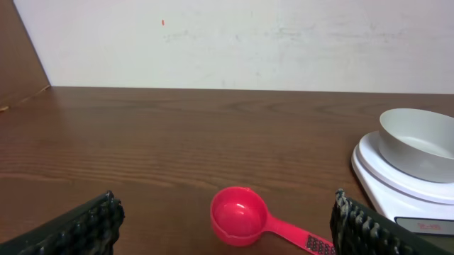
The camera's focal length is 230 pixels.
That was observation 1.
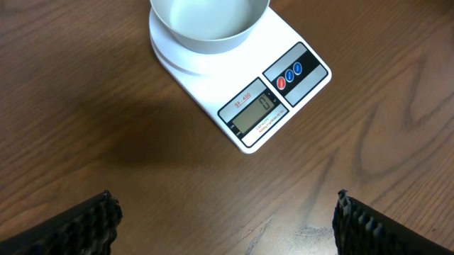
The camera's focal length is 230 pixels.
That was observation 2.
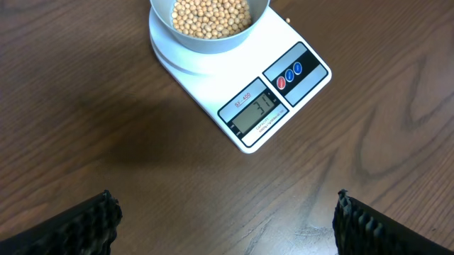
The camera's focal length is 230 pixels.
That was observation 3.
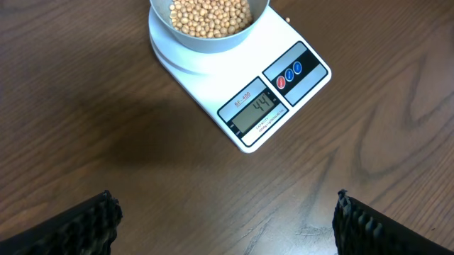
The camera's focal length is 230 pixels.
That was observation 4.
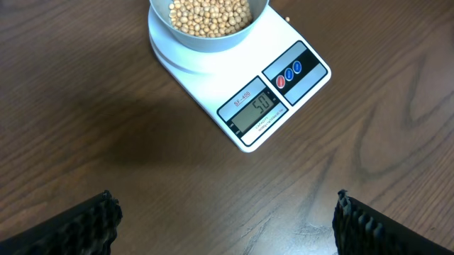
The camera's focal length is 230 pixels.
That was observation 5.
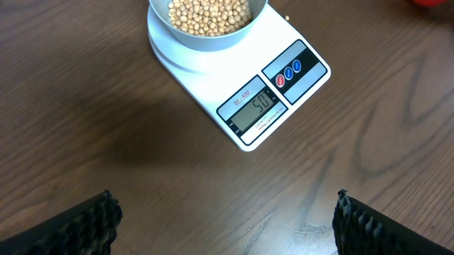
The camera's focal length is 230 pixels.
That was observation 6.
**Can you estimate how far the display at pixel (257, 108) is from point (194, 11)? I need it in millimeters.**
128mm

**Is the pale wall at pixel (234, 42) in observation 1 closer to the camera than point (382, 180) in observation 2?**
no

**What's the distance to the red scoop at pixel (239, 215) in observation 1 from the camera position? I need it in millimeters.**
273mm

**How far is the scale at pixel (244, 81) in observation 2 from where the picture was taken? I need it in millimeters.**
269mm

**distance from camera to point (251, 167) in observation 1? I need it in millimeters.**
355mm

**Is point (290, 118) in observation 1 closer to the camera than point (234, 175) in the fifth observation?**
no

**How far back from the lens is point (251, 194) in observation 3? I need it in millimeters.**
263mm

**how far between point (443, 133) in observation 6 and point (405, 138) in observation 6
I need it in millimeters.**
51mm

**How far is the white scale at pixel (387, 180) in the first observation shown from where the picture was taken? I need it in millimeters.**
284mm

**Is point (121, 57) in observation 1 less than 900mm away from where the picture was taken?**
yes

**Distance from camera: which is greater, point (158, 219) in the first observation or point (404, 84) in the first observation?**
point (404, 84) in the first observation

